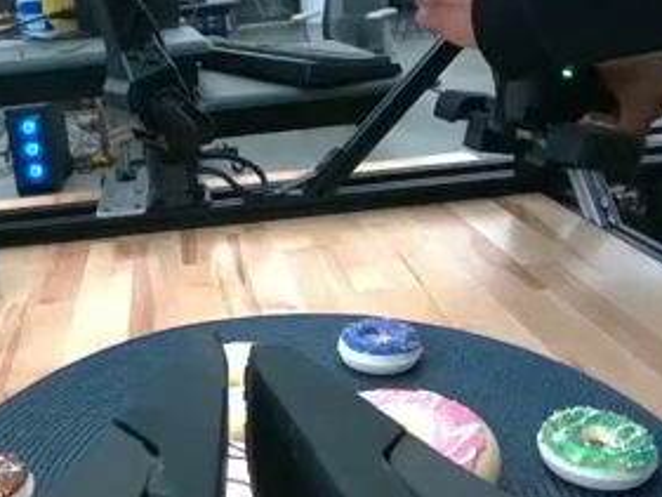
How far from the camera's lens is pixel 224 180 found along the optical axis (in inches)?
31.87

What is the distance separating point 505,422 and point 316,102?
0.467 m

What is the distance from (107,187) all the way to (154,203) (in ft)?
0.213

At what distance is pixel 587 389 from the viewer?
480 mm

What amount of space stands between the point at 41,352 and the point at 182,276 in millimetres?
154

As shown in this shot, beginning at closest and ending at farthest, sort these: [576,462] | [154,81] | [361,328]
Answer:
[576,462] → [361,328] → [154,81]

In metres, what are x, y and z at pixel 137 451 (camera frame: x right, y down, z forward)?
(-0.018, 0.019, 0.068)

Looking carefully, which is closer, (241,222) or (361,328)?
(361,328)

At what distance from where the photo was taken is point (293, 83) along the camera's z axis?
0.826 metres

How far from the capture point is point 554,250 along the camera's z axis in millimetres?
683

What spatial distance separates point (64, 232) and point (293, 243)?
0.233 meters

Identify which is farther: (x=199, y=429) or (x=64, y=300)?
(x=64, y=300)

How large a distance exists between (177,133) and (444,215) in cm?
26.9

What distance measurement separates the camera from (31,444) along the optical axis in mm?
417

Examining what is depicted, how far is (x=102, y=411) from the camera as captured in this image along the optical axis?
45.4cm

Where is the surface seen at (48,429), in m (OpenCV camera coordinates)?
(-0.169, 0.109, 0.435)

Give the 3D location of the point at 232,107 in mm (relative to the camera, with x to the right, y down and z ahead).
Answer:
(-106, -148, 796)

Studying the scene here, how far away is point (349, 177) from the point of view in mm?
856

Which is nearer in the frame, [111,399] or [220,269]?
[111,399]

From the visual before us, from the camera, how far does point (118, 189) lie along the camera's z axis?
0.800 metres

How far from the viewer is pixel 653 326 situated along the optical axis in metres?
0.561

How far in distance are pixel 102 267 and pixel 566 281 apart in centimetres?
38.2

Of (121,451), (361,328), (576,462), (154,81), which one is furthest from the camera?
(154,81)
